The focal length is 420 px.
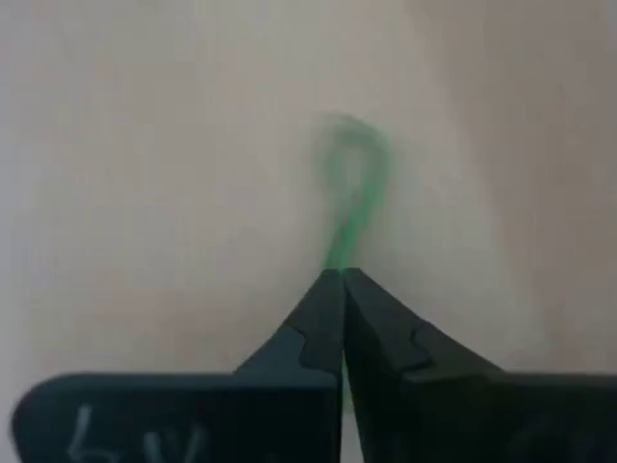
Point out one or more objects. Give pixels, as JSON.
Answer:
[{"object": "green band", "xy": [348, 193]}]

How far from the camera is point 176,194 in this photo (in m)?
0.120

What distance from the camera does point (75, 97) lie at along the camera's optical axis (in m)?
0.127

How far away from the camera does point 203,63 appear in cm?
12.6

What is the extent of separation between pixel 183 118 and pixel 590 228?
0.116 m

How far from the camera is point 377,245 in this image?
0.114 metres

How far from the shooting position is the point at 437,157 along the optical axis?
11.6 centimetres

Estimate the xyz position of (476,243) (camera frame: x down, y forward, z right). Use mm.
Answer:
(3, 112, 44)

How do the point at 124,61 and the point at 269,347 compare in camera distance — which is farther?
the point at 124,61

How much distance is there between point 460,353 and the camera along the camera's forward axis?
0.069 m

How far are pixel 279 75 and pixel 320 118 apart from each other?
0.061ft

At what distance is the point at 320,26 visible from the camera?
0.125 metres

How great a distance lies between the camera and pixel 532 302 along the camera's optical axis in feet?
0.356

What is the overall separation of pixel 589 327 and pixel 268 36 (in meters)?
0.119

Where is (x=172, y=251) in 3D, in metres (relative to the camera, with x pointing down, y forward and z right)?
(0.006, 0.117, -0.038)
